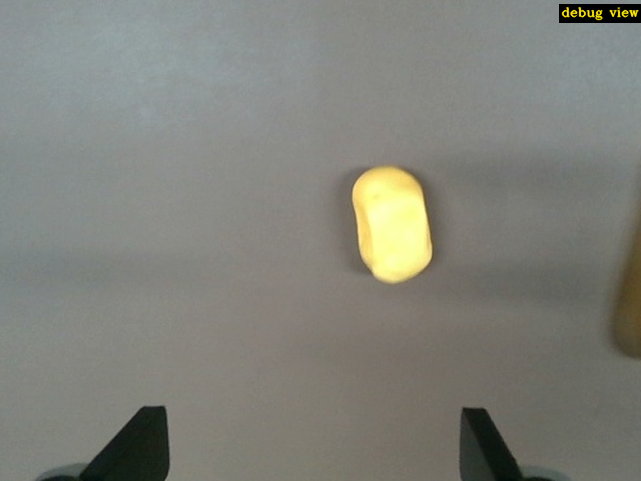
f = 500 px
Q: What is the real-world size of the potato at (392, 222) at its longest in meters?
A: I'd guess 0.091 meters.
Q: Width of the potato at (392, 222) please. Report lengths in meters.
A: 0.057 meters wide.
